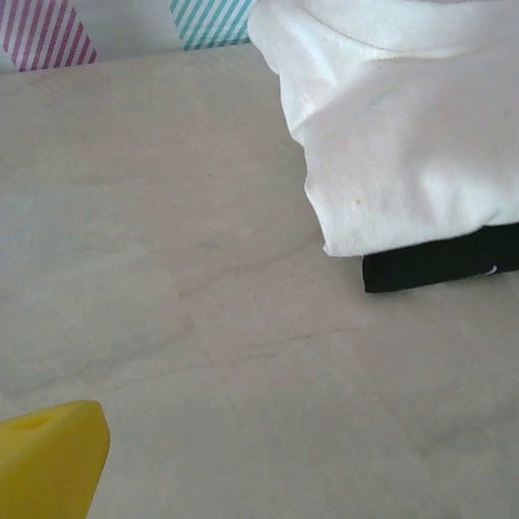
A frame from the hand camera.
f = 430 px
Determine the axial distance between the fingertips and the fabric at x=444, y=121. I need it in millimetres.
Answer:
Approx. 115 millimetres
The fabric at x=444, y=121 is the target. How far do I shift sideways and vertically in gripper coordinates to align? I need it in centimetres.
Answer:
Right 5.3 centimetres, then up 4.7 centimetres
